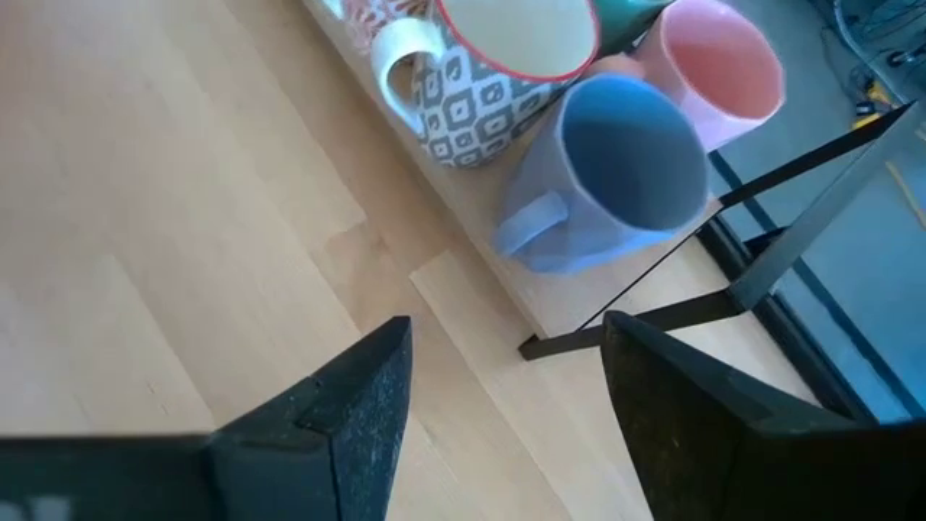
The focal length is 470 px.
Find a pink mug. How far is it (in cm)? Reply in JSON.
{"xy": [705, 58], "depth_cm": 30.0}
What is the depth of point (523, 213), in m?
0.227
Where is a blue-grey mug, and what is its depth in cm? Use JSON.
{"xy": [583, 229], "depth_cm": 22.6}
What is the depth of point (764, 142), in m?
1.673
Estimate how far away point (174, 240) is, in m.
0.283
